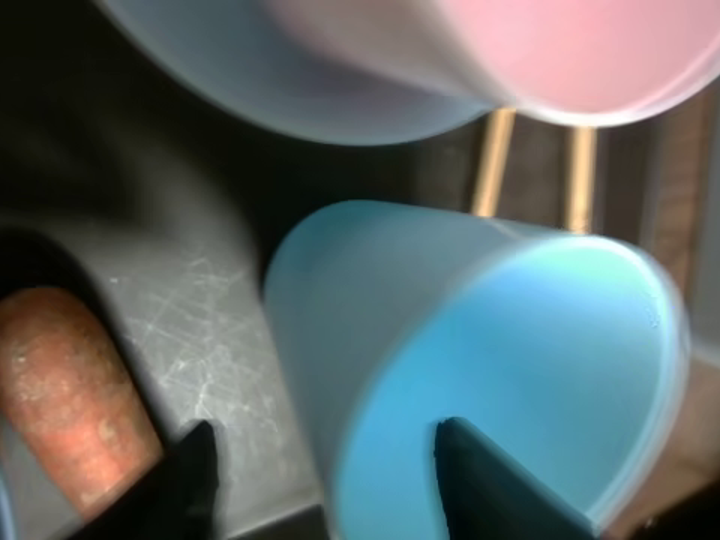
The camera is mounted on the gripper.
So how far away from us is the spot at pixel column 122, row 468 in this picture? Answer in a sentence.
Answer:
The spot at pixel column 122, row 468 has a depth from the camera of 118 mm.
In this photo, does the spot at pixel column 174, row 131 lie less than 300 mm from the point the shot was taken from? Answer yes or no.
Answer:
Yes
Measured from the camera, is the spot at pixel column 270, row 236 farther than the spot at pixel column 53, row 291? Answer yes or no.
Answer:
Yes
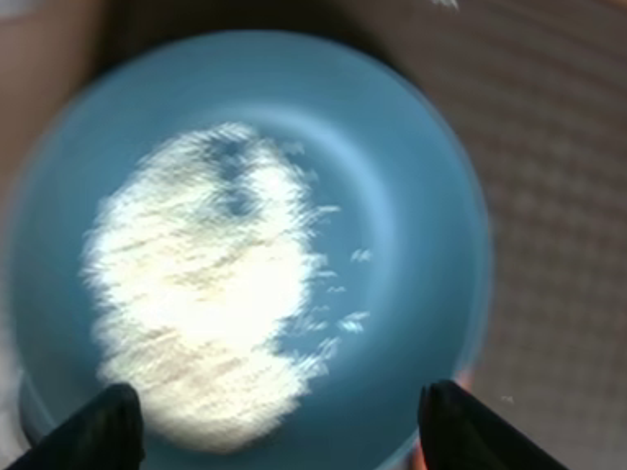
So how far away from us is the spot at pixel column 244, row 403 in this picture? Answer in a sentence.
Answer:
The spot at pixel column 244, row 403 has a depth from the camera of 258 mm.
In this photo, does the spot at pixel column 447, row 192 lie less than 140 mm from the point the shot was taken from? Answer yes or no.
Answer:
No
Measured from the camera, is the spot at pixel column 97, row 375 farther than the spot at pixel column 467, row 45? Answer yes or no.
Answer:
No
